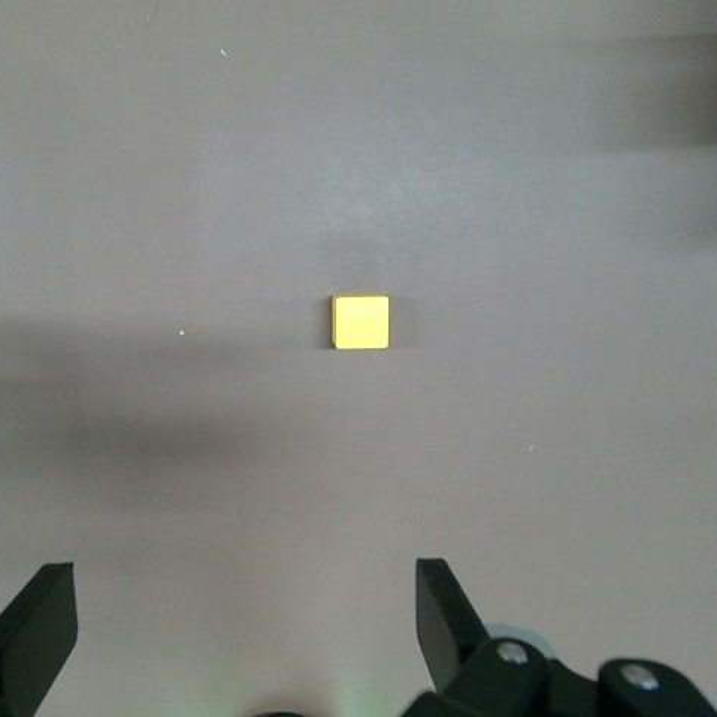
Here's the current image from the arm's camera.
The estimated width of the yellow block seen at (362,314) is 5.4 cm.
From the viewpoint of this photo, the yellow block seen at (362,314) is 54.8 cm away.
